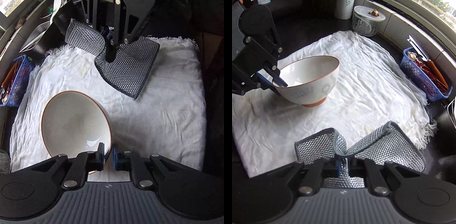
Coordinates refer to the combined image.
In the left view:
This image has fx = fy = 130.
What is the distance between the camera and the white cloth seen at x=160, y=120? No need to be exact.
Approximately 19 cm.
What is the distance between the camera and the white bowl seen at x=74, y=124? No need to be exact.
Approximately 19 cm.
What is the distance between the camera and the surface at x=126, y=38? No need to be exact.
Approximately 14 cm.
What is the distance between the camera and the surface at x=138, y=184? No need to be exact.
Approximately 6 cm.
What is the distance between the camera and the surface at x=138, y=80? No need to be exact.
Approximately 19 cm.
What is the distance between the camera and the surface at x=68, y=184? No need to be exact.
Approximately 6 cm.
